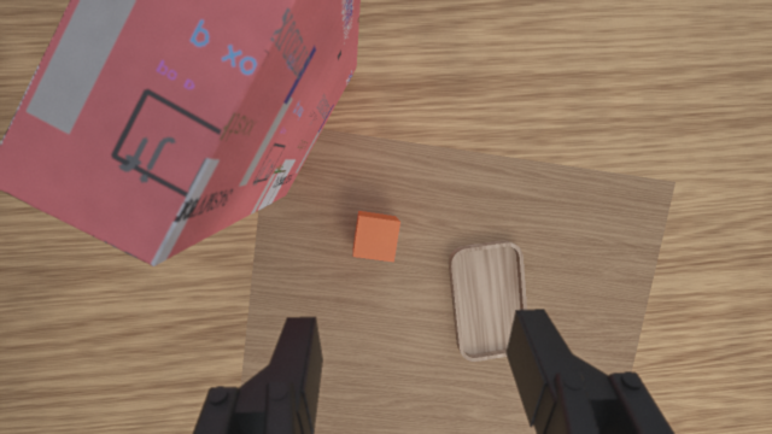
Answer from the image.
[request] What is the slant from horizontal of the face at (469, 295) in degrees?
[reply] 0°
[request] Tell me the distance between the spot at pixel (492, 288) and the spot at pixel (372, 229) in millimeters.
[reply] 132 mm
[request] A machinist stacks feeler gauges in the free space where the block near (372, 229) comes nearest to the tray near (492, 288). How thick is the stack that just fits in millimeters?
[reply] 54 mm
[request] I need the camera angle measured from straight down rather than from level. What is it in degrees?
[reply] 9°
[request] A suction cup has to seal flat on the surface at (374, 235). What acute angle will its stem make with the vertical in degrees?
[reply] 0°
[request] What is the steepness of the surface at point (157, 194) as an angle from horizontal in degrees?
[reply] 0°
